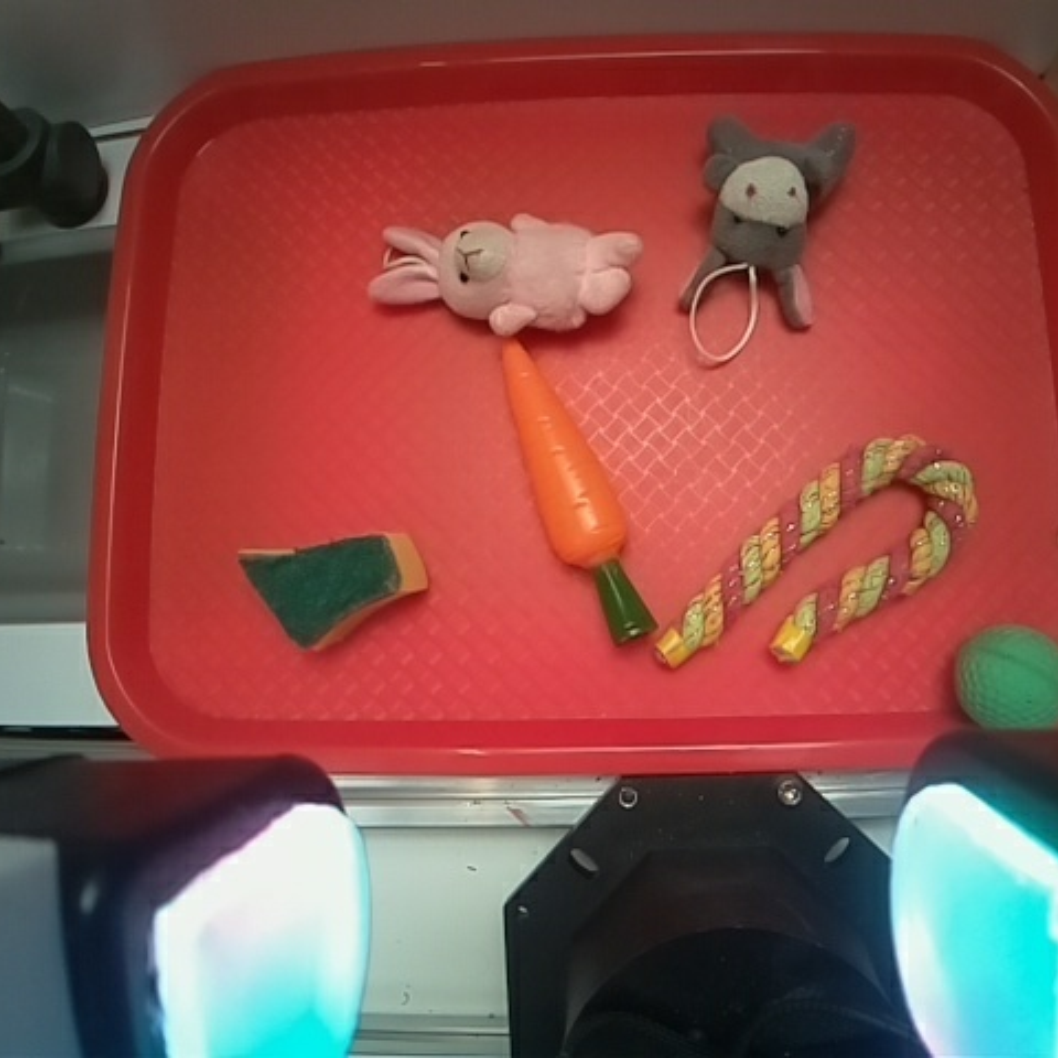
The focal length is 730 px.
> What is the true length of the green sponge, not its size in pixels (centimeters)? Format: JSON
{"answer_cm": 6.2}
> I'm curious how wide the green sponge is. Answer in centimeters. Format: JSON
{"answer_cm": 3.7}
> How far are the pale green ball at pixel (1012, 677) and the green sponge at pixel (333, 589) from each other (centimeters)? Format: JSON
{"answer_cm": 25.3}
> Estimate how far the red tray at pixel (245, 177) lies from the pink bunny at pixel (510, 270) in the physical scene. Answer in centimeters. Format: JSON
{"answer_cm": 15.4}
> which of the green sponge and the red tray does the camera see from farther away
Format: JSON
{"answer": "red tray"}
